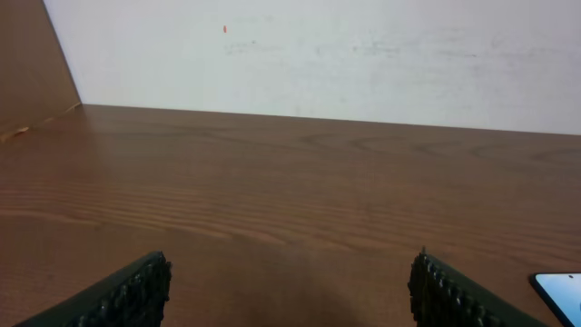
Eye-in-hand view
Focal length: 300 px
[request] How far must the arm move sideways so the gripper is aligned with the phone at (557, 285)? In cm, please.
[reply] 24.9 to the right
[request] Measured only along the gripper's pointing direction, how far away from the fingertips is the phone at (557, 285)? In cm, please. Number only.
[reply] 12.6
